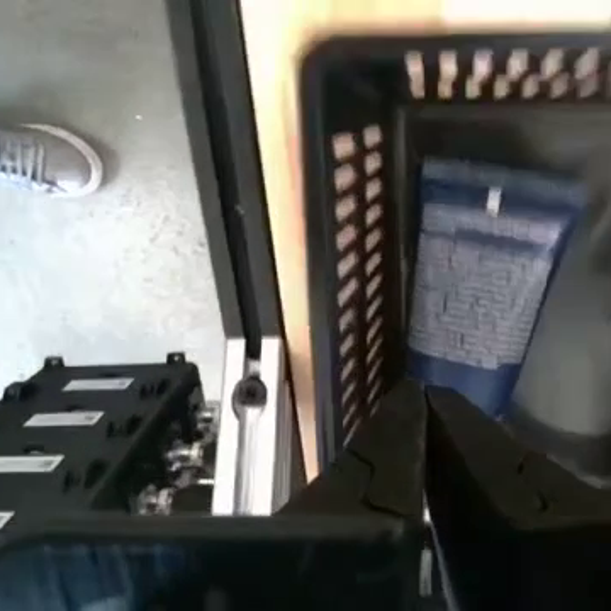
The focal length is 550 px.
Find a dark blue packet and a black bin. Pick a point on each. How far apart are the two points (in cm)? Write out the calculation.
Dark blue packet: pixel (481, 289), depth: about 15.3 cm
Black bin: pixel (370, 255), depth: about 15.0 cm
Offset in the image plane: about 3.2 cm
Depth offset = 15.3 - 15.0 = 0.3 cm
Straight-line distance = sqrt(offset in the image plane^2 + depth offset^2) = sqrt(3.2^2 + 0.3^2) = 3.2 cm
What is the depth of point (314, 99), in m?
0.105
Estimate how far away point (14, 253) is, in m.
1.079
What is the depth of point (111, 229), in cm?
104.6
